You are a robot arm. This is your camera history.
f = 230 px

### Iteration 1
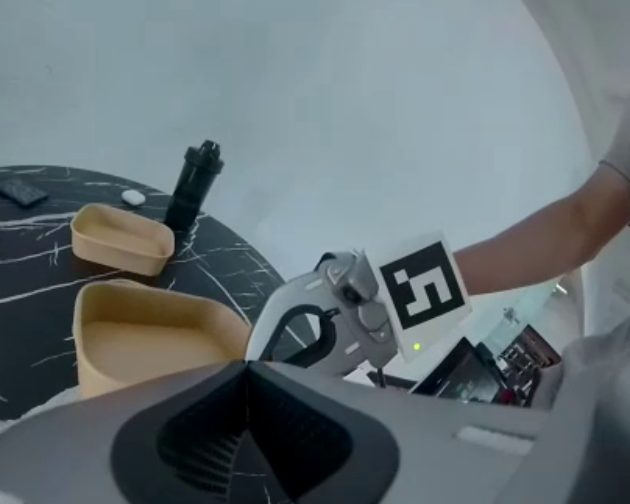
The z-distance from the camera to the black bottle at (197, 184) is 44.8cm.
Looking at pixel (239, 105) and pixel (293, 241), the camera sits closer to pixel (239, 105).
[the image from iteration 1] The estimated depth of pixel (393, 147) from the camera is 92.8cm.

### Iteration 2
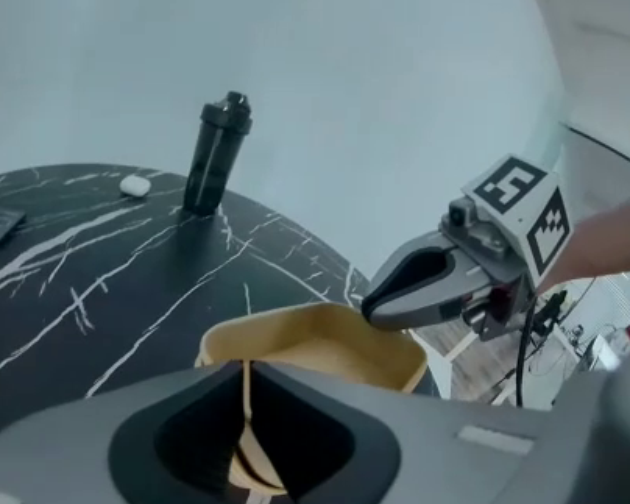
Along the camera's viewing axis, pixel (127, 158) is 55.7cm out.
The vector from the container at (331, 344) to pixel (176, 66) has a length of 78.5cm.
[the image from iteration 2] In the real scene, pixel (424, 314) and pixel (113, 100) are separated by 86.1cm, point to point.
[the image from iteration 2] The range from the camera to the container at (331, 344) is 23.8cm.
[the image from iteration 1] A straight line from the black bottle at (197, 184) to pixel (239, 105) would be 47.1cm long.
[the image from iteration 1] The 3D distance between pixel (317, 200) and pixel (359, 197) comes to 17.9cm.
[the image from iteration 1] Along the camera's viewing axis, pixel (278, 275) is 60.7cm out.
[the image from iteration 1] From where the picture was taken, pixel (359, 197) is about 99.4cm away.
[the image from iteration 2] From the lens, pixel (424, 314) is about 19.2cm away.
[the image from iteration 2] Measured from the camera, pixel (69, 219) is 20.2cm away.
